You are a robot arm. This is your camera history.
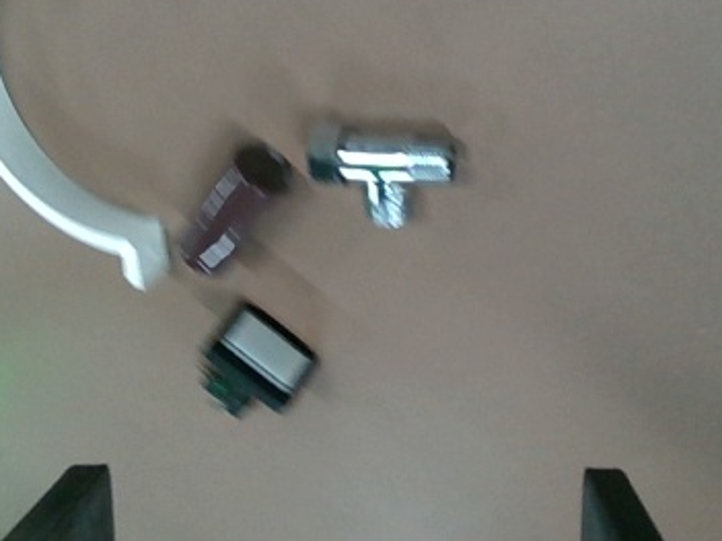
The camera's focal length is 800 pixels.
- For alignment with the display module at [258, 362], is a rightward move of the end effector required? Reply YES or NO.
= NO
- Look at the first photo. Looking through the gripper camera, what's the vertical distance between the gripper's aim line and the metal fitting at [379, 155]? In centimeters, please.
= up 7.0
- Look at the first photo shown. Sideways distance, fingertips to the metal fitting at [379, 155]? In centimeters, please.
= right 0.3
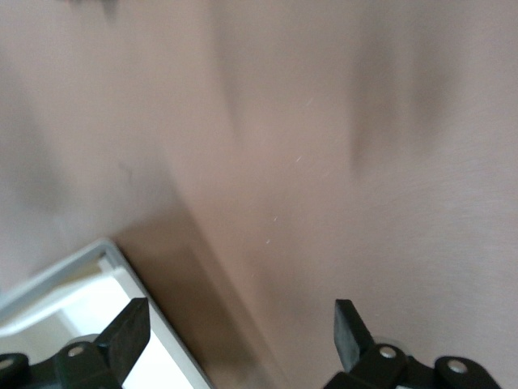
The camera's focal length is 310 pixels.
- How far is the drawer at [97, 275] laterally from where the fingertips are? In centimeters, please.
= left 18.4
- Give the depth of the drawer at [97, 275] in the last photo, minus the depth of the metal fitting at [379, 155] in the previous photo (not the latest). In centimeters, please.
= 5.3
